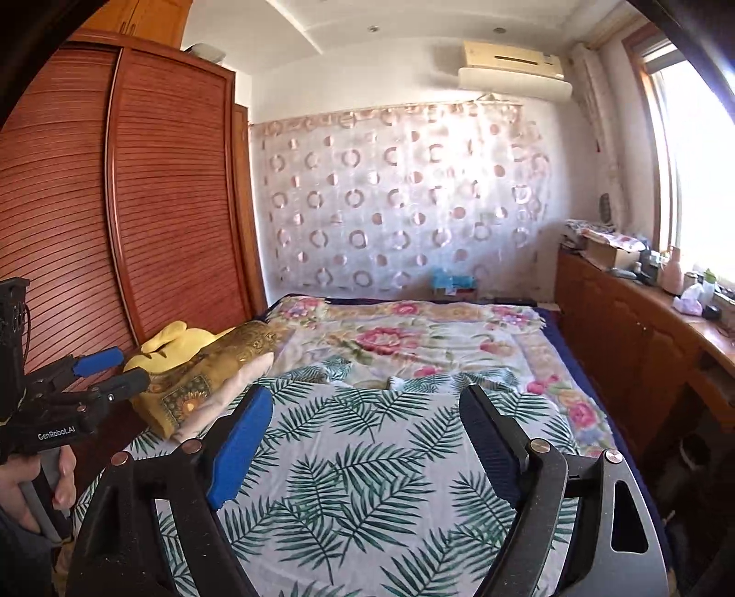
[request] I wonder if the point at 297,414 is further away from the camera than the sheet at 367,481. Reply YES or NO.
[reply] YES
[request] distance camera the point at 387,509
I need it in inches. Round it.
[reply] 11 in
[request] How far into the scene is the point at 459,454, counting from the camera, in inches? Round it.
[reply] 14 in
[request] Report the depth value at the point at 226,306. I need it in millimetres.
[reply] 1211 mm
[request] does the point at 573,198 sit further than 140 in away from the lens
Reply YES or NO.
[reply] NO
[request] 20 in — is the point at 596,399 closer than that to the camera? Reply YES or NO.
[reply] NO
